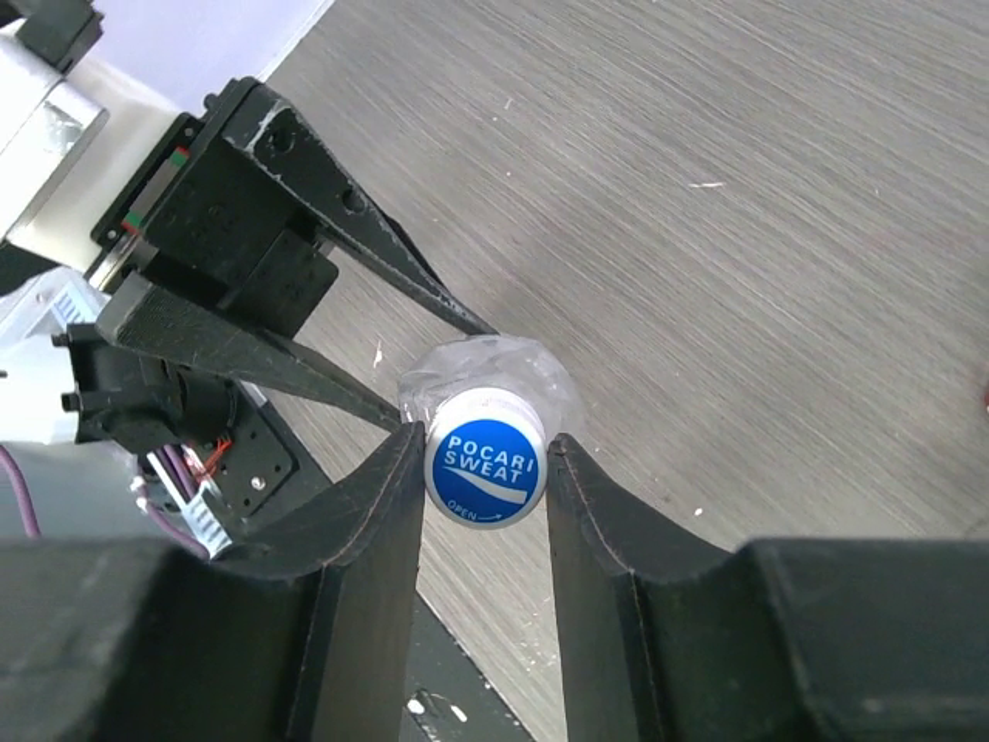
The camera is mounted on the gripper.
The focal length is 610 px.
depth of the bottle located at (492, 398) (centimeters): 14.2
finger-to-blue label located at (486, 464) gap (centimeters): 1.4
